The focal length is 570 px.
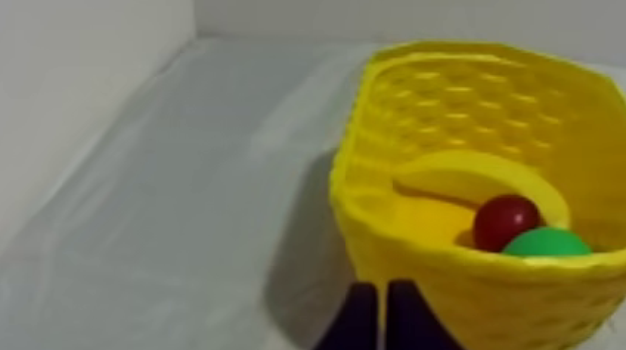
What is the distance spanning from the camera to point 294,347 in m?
0.340

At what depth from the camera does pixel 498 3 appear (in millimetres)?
617

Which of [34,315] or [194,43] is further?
[194,43]

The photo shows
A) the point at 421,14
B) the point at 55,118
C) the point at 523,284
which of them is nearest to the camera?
the point at 523,284

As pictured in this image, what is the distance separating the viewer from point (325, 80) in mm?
618

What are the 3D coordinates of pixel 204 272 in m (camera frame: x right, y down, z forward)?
(-0.078, 0.069, 0.400)

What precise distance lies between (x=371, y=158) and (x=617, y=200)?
6.74 inches

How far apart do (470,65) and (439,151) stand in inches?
2.90

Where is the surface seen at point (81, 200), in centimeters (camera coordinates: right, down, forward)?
(-20.7, 2.2, 48.2)

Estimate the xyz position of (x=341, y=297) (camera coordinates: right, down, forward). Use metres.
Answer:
(0.018, 0.080, 0.369)

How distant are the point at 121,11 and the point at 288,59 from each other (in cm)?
20.6

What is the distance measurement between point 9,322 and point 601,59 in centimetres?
66.9

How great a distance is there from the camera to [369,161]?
15.50 inches

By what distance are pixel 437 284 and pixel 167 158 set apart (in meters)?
0.337

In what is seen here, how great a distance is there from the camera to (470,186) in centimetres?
42.2

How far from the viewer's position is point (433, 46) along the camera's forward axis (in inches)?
16.73

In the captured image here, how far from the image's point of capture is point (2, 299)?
0.389m

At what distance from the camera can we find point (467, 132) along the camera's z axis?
17.50 inches

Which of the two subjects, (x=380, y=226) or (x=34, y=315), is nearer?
(x=380, y=226)

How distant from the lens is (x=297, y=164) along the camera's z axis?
49.6cm

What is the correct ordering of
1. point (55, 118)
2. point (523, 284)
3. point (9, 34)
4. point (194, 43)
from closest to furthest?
point (523, 284), point (9, 34), point (55, 118), point (194, 43)

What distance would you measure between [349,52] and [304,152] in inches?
8.31

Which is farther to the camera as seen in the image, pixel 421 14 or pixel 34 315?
pixel 421 14
